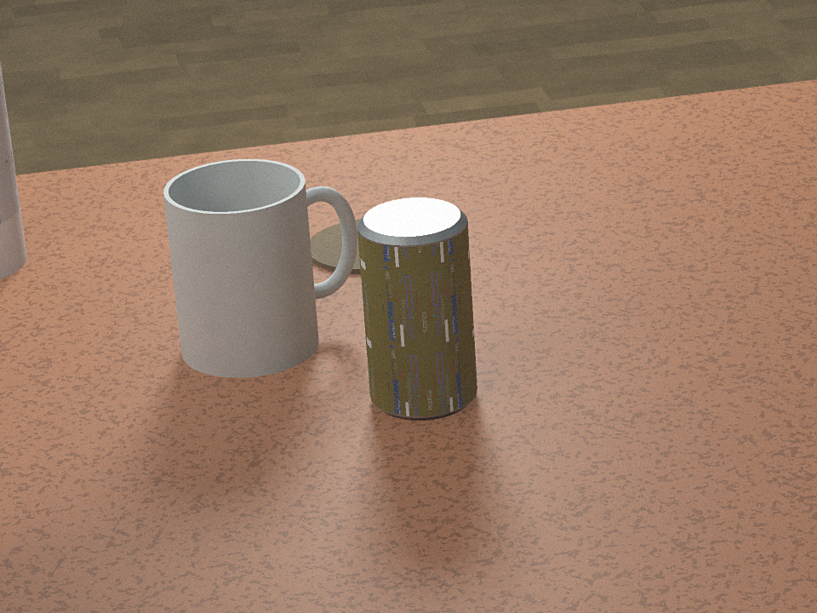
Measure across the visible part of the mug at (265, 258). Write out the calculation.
True span: about 14.0 cm
Edge pixels: (254, 159), (278, 372)
Span in pixels = sqrt((278 - 254)^2 + (372 - 159)^2) = 214 px
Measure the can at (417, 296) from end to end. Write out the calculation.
True span: about 13.4 cm
Edge pixels: (410, 198), (426, 420)
Span in pixels = sqrt((426 - 410)^2 + (420 - 198)^2) = 223 px
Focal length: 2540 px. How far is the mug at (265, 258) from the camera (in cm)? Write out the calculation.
Distance from the camera = focal length * true span / span in pixels = 2540 * 14.0 / 214 = 166.2 cm
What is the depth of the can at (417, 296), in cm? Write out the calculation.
Distance from the camera = focal length * true span / span in pixels = 2540 * 13.4 / 223 = 152.6 cm
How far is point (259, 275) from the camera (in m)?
1.58
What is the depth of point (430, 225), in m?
1.50
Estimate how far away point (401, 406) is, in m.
1.53
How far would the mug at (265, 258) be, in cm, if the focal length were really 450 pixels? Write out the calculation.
Distance from the camera = focal length * true span / span in pixels = 450 * 14.0 / 214 = 29.4 cm
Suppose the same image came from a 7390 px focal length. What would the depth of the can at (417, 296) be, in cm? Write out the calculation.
Distance from the camera = focal length * true span / span in pixels = 7390 * 13.4 / 223 = 444.1 cm
